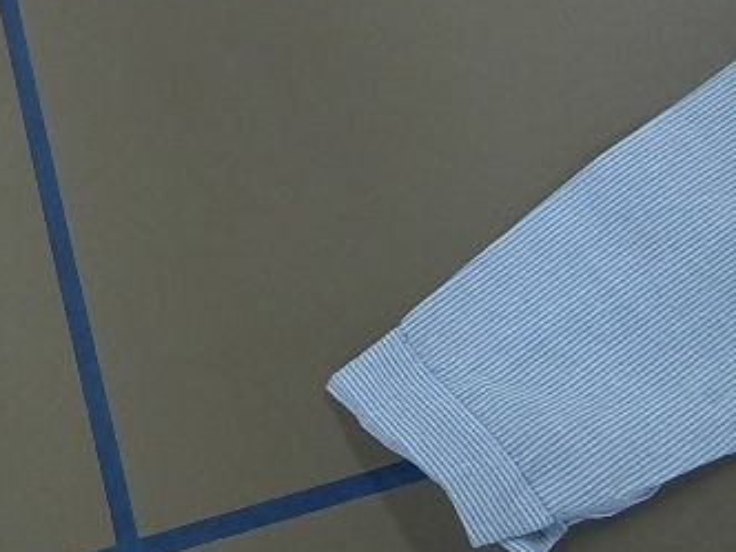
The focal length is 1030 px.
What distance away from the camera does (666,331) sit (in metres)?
0.470

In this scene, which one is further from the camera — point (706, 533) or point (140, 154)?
point (140, 154)

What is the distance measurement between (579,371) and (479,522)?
8.2 centimetres

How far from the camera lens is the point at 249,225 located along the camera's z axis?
0.487 m

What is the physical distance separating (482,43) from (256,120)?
117 millimetres

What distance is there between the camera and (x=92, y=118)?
1.645ft

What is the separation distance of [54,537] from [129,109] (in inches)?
8.11

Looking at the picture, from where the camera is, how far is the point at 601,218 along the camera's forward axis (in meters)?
0.483

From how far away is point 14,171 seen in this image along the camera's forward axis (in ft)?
1.624

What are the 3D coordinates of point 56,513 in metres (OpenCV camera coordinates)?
(-0.139, 0.106, 0.455)

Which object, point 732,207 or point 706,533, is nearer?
point 706,533

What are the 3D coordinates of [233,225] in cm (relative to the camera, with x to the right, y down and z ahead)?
(-6.4, -2.4, 48.7)

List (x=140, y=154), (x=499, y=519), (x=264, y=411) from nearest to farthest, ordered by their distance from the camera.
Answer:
(x=499, y=519) < (x=264, y=411) < (x=140, y=154)

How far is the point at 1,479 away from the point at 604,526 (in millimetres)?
265

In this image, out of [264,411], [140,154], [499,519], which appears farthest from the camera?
[140,154]

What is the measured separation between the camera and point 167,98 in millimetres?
503

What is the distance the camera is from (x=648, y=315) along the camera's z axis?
0.472 meters

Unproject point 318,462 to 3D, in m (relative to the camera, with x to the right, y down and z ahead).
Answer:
(-0.022, 0.082, 0.459)

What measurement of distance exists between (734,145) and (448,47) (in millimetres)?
140

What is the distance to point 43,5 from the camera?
0.517 meters

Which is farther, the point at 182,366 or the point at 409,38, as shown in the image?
the point at 409,38

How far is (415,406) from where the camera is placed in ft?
1.490

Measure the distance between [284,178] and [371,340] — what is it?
0.089m
